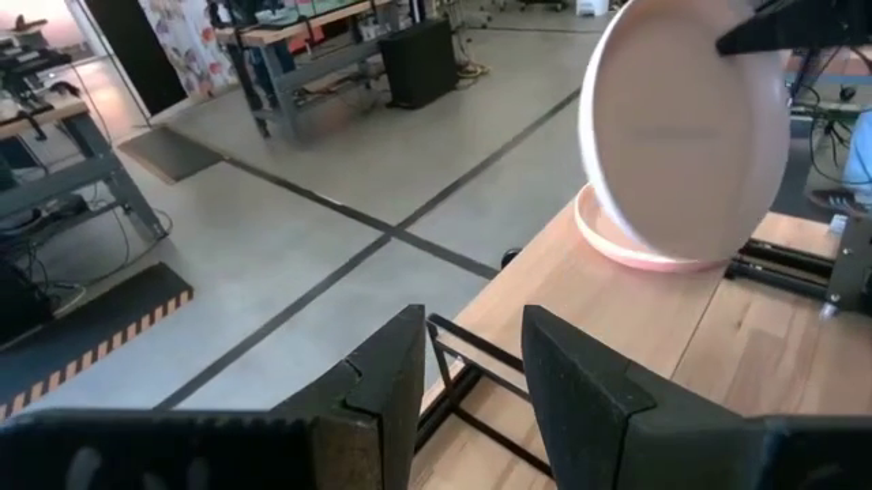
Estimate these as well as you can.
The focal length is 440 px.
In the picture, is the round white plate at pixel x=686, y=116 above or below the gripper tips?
above
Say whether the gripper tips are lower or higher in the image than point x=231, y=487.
higher
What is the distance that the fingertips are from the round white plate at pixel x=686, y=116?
29.6 cm
